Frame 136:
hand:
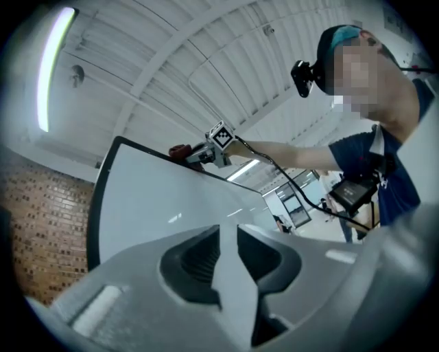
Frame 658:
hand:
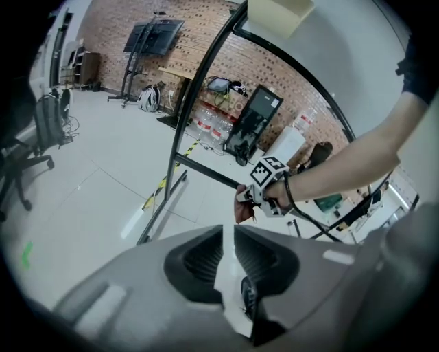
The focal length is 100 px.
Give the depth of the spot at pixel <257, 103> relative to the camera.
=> ~111 centimetres
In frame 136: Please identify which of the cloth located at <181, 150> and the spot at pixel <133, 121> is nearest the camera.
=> The cloth located at <181, 150>
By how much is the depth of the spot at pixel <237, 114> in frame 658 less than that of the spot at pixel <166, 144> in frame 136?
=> 34 centimetres
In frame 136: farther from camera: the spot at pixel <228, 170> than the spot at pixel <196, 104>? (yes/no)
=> Yes
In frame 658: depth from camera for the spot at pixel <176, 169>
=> ~82 centimetres
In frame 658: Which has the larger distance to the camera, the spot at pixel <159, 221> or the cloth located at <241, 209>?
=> The spot at pixel <159, 221>
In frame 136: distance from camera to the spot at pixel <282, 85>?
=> ~127 centimetres
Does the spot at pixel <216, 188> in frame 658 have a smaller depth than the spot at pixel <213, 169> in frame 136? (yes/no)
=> Yes
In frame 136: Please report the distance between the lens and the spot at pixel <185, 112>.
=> ~131 centimetres
